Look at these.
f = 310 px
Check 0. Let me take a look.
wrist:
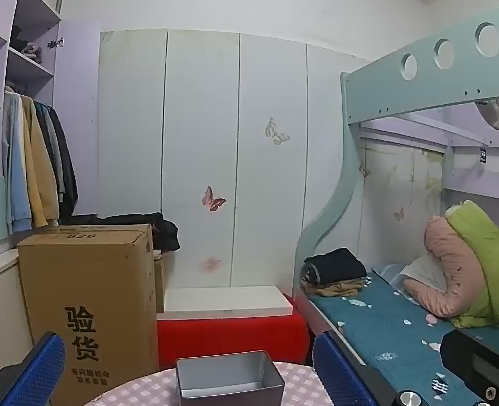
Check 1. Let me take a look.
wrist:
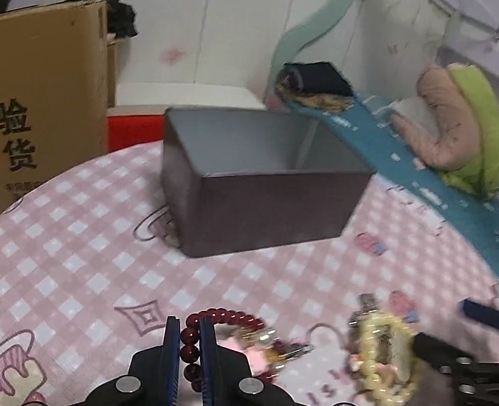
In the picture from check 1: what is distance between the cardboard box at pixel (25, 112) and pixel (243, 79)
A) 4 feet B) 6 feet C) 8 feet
A) 4 feet
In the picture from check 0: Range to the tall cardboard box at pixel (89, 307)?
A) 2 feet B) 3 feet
B) 3 feet
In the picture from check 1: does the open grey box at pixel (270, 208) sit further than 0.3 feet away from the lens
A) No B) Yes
B) Yes
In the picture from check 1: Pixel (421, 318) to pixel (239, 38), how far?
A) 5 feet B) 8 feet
A) 5 feet
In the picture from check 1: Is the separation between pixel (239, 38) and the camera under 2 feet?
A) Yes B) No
B) No
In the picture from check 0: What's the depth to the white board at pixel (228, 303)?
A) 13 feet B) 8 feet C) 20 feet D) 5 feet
D) 5 feet
